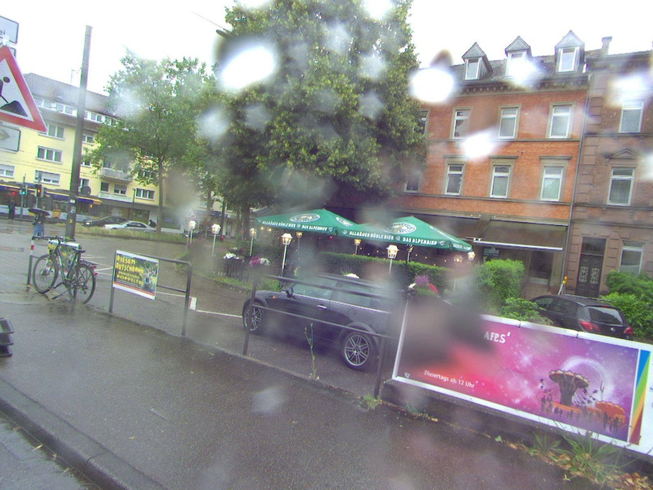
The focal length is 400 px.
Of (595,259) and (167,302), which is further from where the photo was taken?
(595,259)

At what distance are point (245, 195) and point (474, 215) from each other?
1359 cm

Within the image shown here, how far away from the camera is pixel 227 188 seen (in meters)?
21.6

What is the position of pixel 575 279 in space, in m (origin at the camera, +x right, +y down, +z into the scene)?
(13.57, 1.83, 21.10)

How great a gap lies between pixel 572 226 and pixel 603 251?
76.5 inches

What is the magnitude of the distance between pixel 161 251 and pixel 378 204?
14.9m

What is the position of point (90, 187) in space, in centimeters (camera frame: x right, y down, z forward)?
(-2981, -694, 5312)

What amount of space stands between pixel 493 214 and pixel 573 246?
15.1ft

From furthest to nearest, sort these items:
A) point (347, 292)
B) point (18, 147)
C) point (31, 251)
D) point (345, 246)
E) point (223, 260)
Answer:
point (345, 246) → point (223, 260) → point (31, 251) → point (347, 292) → point (18, 147)

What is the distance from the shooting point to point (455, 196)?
24.8 meters

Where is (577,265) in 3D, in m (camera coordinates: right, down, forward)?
(13.64, 1.06, 21.10)

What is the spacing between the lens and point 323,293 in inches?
342

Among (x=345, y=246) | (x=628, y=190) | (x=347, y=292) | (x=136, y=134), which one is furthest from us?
(x=136, y=134)

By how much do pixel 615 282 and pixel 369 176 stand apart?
11488 mm

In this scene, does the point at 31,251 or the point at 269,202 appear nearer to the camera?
the point at 31,251

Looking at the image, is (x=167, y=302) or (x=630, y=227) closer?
(x=167, y=302)

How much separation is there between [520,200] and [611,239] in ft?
16.3

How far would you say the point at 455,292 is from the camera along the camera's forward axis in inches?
607

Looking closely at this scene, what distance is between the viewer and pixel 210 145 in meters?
21.1

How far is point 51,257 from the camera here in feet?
26.2

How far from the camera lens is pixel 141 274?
6.63 m

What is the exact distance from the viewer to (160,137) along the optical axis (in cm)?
3292

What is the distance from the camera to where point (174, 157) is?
126 ft
